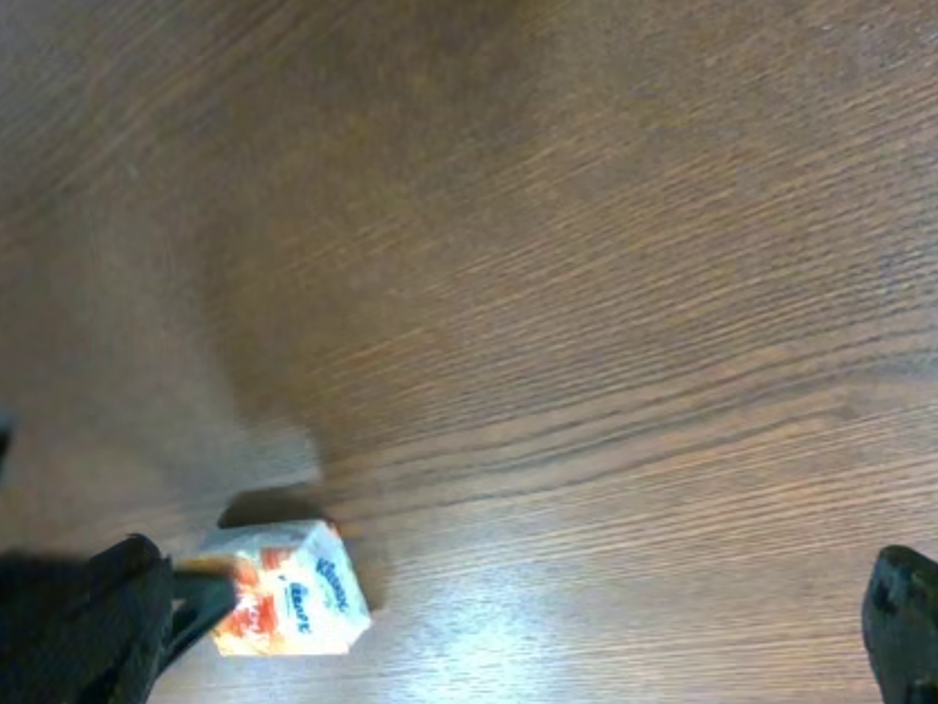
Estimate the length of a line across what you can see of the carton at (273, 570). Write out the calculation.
True size ≈ 5.3 cm
Opposite edges: (269, 523), (282, 655)
Size in the image = √((282 - 269)² + (655 - 523)²) = 133 px
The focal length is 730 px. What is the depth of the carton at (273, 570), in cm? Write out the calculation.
Distance from the camera = focal length · true size / size in the image = 730 · 5.3 / 133 = 29.1 cm
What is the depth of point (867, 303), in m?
0.195
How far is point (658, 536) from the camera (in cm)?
24.3
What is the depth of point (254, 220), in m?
0.265
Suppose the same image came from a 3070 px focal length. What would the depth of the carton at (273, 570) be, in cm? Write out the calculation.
Distance from the camera = focal length · true size / size in the image = 3070 · 5.3 / 133 = 122.3 cm
